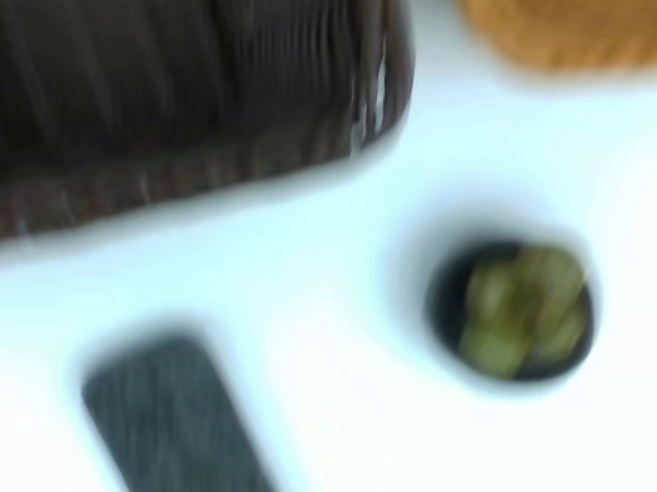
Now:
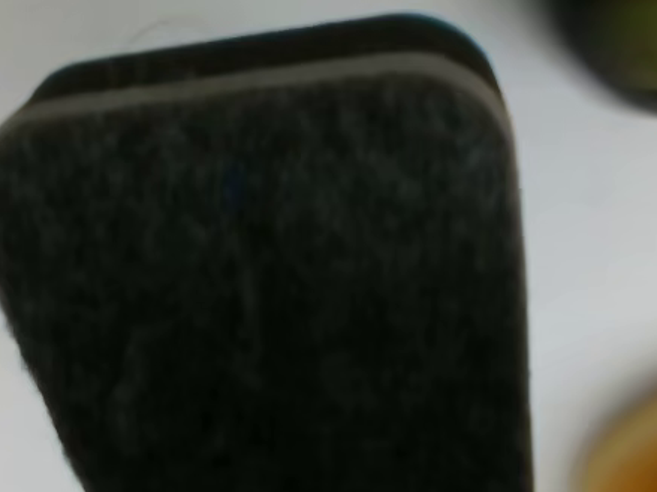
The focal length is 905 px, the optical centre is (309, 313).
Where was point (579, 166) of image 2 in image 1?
[500, 391]
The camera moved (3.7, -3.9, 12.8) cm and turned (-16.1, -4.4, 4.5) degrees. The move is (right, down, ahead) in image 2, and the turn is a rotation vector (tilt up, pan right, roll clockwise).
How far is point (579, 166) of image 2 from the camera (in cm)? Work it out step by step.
Same point in image 1: (500, 391)
Lens distortion: small
With the camera's turn undone = (500, 391) rotated by (16.1, 4.4, -4.5) degrees = (574, 115)
Shift in y = 115 - 166 = -51 px
Pixels from centre = 115 - 313 = -198 px
Depth = (focal length * move down - pixels from centre * move ahead) / shift = (905 * (-3.9) - (-198) * 12.8) / (-51) = (-3529.5 - (-2534.4)) / (-51) = -995.1 / (-51) = 19.5 cm
